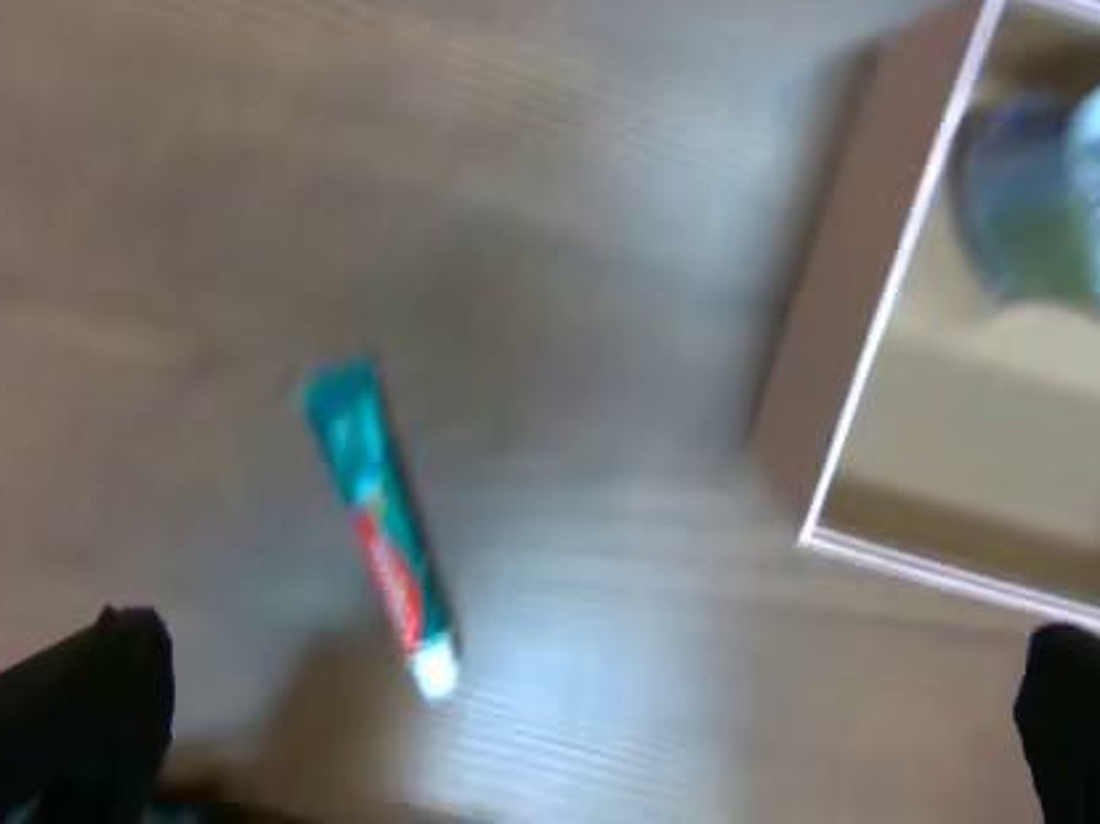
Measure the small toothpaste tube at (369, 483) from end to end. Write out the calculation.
True span: about 15.4 cm
Endpoints: (331, 367), (441, 697)
Apparent span = sqrt((441 - 331)^2 + (697 - 367)^2) = 348 px
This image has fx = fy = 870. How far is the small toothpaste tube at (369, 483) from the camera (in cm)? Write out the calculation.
Distance from the camera = focal length * true span / apparent span = 870 * 15.4 / 348 = 38.5 cm
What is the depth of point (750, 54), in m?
0.356
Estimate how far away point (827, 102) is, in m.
0.360
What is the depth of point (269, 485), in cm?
37.8
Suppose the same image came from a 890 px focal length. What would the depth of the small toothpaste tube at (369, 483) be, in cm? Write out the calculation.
Distance from the camera = focal length * true span / apparent span = 890 * 15.4 / 348 = 39.4 cm
